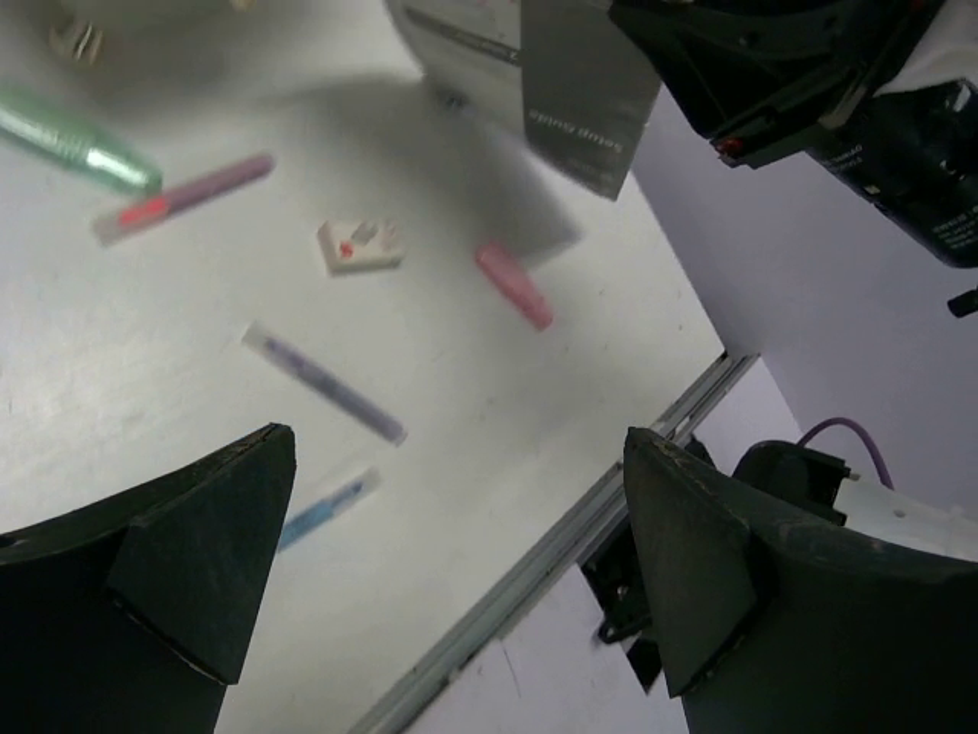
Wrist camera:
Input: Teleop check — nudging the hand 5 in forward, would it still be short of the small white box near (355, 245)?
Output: Yes
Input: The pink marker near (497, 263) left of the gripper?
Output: No
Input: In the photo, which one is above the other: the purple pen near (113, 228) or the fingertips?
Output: The purple pen near (113, 228)
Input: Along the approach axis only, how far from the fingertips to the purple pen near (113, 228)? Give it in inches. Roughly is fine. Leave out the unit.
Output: 7
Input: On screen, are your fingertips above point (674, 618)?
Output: Yes
